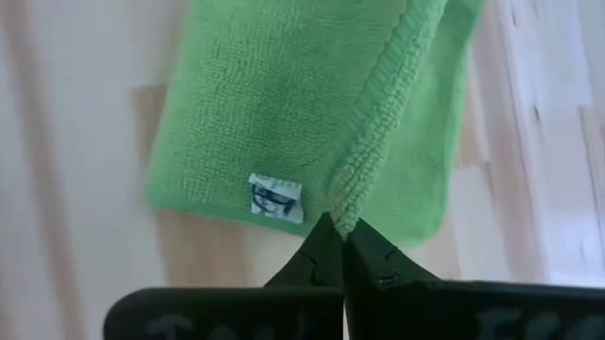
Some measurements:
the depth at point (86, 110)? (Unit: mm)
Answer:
Close to 143 mm.
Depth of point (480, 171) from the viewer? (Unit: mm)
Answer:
218 mm.
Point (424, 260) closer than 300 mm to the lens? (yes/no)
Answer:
yes
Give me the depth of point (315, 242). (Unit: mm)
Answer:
It's about 80 mm away.
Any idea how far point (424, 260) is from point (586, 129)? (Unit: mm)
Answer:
About 192 mm, straight-line.
